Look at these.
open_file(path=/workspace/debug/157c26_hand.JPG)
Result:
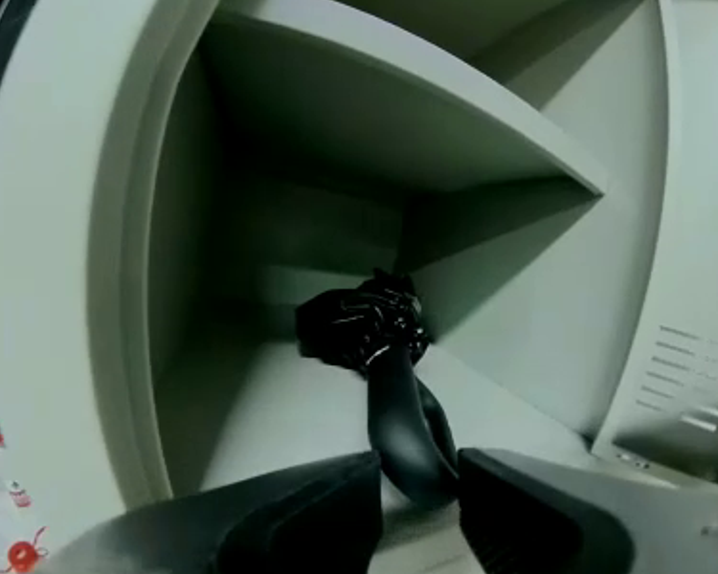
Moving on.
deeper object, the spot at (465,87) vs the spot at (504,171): The spot at (504,171)
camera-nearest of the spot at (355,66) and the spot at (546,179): The spot at (355,66)
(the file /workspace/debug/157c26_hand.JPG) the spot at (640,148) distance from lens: 13.9 cm
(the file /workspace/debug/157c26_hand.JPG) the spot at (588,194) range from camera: 18.1 cm
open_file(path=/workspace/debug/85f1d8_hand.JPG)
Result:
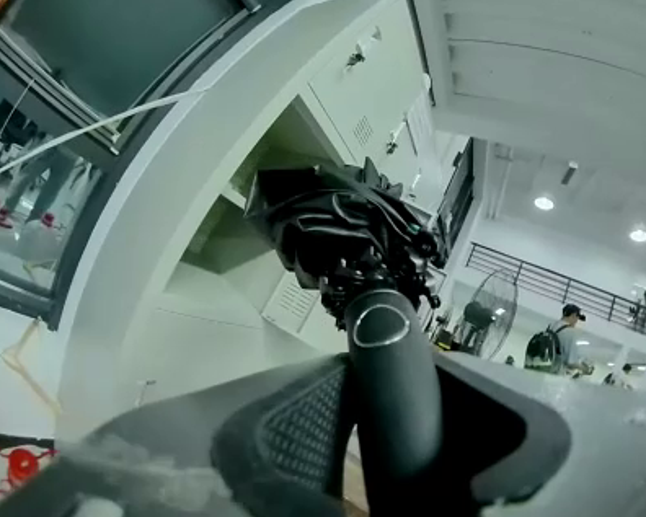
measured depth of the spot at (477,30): 93.9 cm
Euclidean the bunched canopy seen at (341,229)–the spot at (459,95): 211.2 cm
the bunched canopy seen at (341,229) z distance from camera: 11.4 cm
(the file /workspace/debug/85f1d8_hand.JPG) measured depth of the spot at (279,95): 38.5 cm
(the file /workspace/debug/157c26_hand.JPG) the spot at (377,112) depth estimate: 15.7 cm
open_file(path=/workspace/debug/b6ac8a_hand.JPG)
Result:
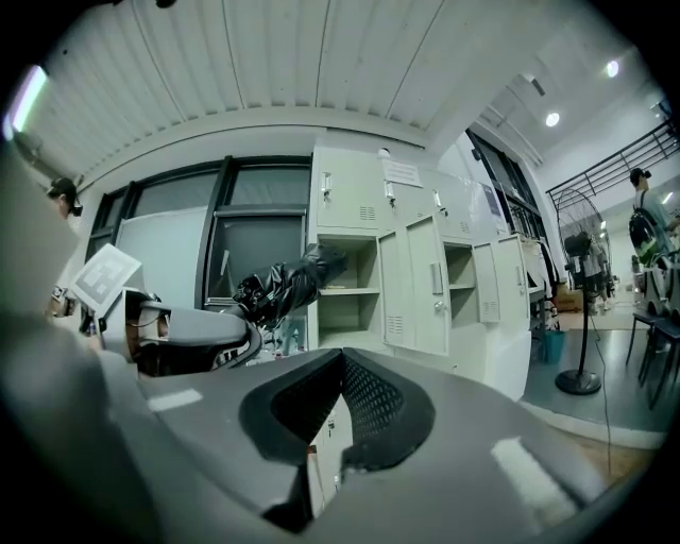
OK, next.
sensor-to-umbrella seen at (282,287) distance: 20.9 cm
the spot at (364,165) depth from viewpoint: 68.2 cm
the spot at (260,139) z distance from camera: 122.4 cm
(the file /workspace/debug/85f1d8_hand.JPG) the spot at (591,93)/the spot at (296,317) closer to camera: The spot at (296,317)
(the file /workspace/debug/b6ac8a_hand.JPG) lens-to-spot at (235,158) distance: 134.0 cm
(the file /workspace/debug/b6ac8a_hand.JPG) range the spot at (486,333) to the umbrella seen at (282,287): 101.1 cm
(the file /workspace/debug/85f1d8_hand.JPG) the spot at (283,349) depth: 68.3 cm
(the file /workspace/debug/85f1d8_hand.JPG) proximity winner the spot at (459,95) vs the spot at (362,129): The spot at (362,129)
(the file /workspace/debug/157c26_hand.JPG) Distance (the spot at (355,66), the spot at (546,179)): 20.6 cm
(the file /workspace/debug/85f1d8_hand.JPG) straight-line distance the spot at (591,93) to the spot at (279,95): 181.7 cm
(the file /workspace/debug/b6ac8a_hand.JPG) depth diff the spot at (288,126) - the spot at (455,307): 33.5 cm
